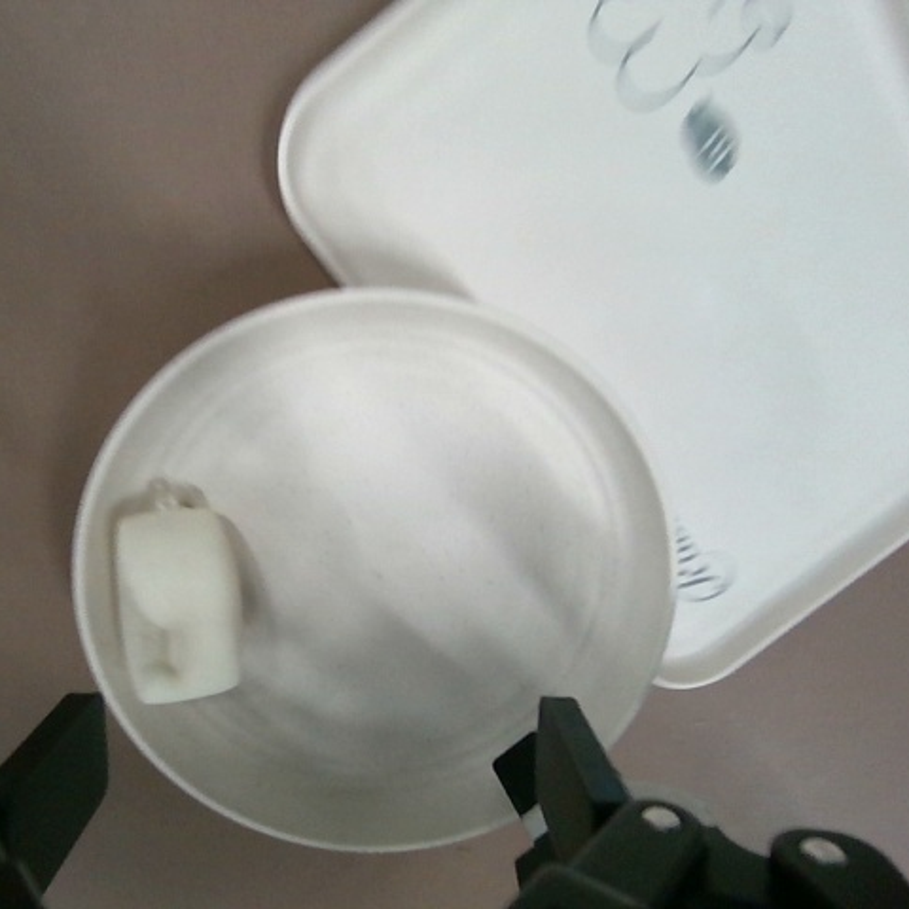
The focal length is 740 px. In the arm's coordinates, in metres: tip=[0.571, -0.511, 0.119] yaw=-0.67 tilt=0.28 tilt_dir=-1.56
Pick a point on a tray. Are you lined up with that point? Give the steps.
Tray: at (709, 190)
Spot straight below the gripper: (285, 546)
Error right in the picture ≈ 0.157 m
Error up in the picture ≈ 0.121 m
Picture right, in the arm's axes = (cos(yaw), sin(yaw)) = (cos(-0.67), sin(-0.67)) = (0.784, -0.621)
Picture up, in the arm's axes = (-sin(yaw), cos(yaw)) = (0.621, 0.784)
Move = error right × picture right + error up × picture up = 0.157 × (0.784, -0.621) + 0.121 × (0.621, 0.784) = (0.198, -0.003) m
Target = tip + move = (0.571, -0.511) + (0.198, -0.003) = (0.769, -0.514) m
Distance to move = √(0.198² + (-0.003)²) = 0.198 m
Lined up (within 0.02 m)? 0.198 ≥ 0.02, so no
